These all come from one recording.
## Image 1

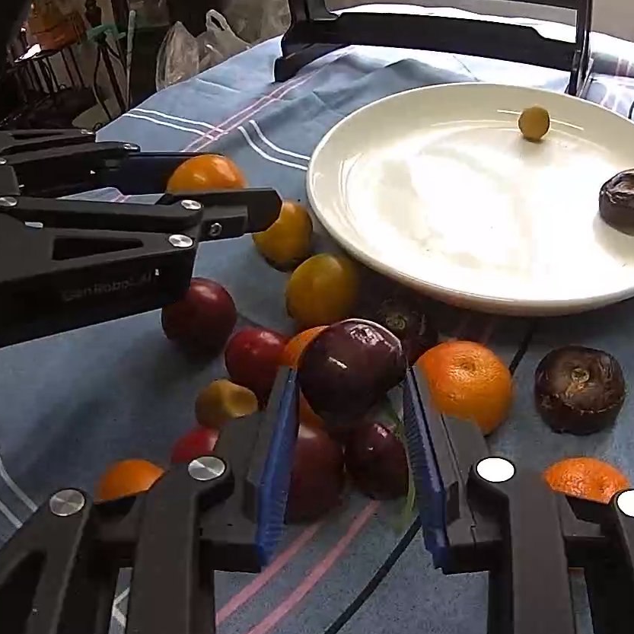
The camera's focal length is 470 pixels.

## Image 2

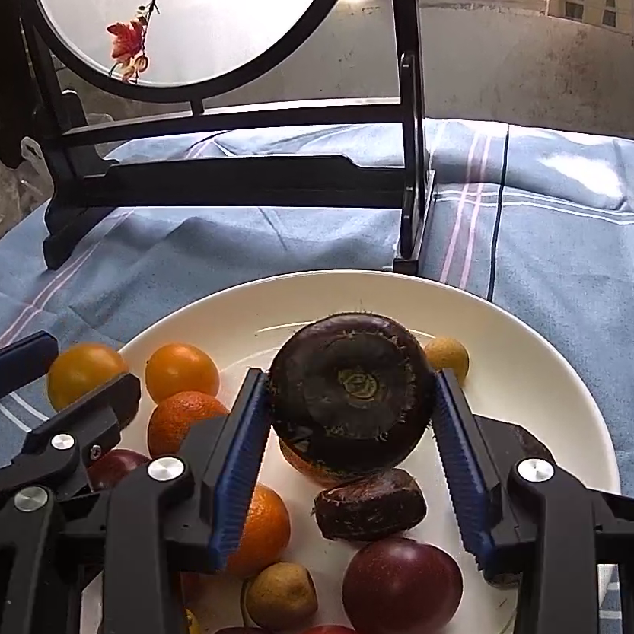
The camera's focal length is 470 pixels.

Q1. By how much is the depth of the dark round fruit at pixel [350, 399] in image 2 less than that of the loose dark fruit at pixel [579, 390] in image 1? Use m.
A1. 0.063 metres.

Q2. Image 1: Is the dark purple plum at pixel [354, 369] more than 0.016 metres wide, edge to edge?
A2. Yes.

